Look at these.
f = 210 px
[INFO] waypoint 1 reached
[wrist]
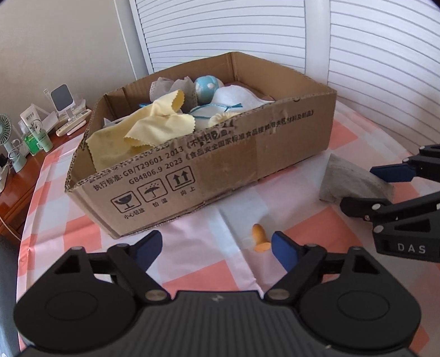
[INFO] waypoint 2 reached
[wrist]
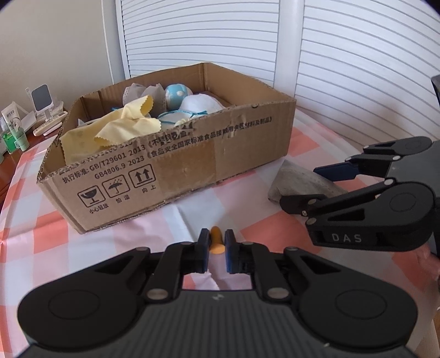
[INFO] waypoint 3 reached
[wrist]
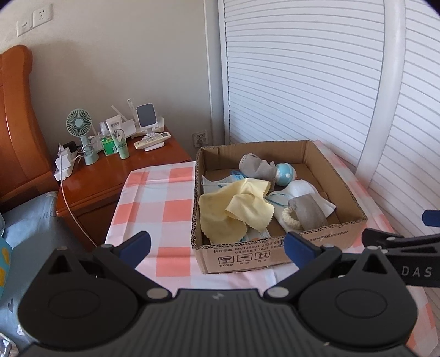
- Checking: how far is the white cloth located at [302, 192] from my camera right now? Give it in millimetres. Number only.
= 352
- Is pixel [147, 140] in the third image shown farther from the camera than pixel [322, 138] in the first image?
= yep
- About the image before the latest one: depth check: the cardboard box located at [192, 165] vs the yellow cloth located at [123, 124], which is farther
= yellow cloth
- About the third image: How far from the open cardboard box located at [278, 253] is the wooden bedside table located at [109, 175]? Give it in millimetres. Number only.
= 559
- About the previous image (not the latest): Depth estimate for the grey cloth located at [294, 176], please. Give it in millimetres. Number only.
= 201
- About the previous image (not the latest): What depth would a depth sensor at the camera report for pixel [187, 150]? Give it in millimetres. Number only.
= 167
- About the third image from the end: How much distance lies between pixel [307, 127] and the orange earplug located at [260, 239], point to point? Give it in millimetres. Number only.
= 110
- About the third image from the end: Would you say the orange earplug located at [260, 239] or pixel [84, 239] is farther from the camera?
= pixel [84, 239]
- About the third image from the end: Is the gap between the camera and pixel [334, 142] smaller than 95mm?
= nope
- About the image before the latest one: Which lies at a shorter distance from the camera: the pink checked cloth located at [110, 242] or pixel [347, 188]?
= pink checked cloth located at [110, 242]
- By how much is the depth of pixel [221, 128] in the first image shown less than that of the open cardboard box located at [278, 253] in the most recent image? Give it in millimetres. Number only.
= 115
